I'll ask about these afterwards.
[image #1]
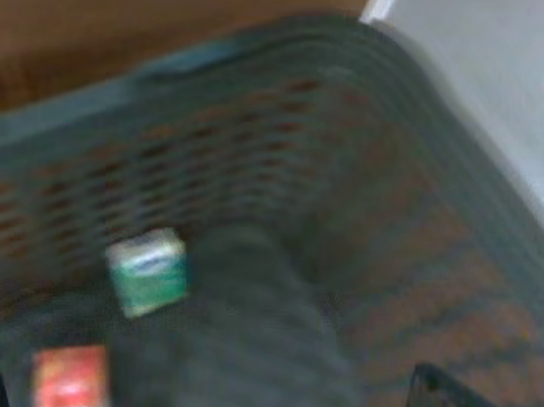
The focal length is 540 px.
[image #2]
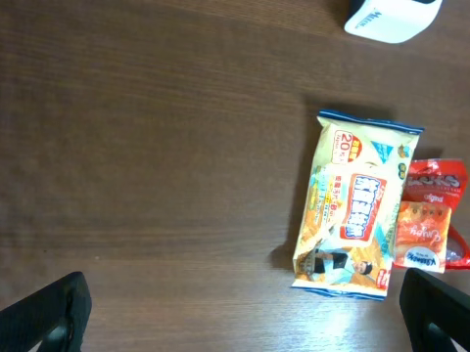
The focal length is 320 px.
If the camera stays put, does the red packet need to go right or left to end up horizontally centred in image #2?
Left.
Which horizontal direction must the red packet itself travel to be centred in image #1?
Right.
